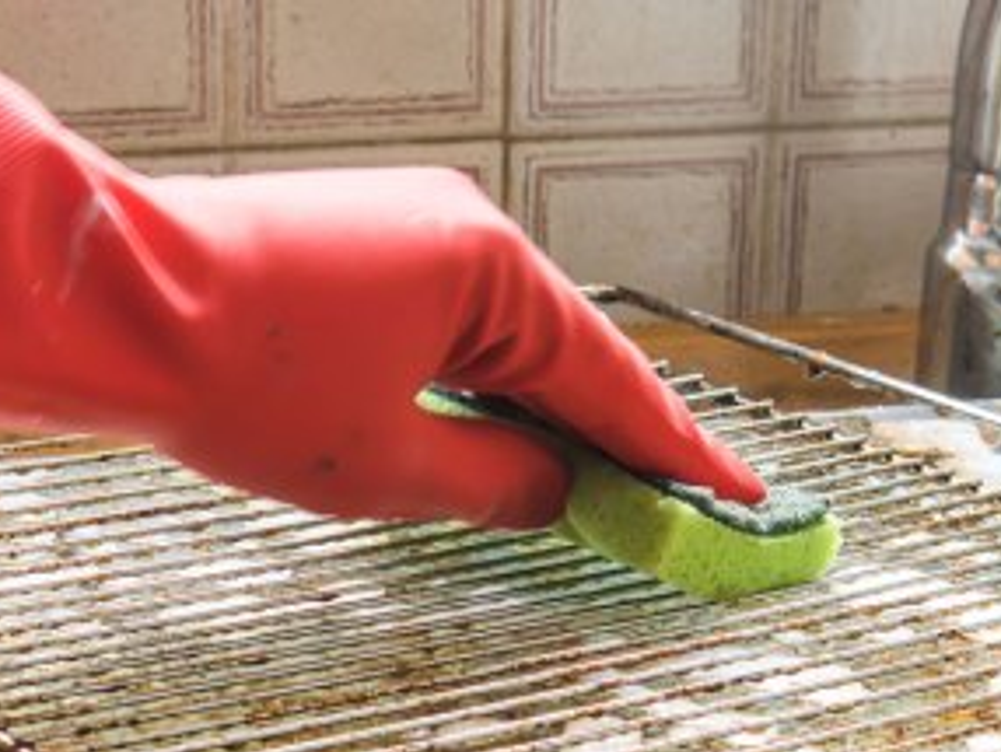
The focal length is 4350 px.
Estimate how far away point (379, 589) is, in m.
1.070
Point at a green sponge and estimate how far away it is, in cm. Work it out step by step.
Position in the image: (680, 519)
Edges: (421, 400), (820, 575)
Size in pixels = sqrt((820 - 421)^2 + (575 - 400)^2) = 436 px
Actual size ≈ 10.6 cm
Depth = focal length * actual size / size in pixels = 4350 * 10.6 / 436 = 105.8 cm
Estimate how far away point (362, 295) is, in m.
0.992
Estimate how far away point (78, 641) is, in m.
1.026
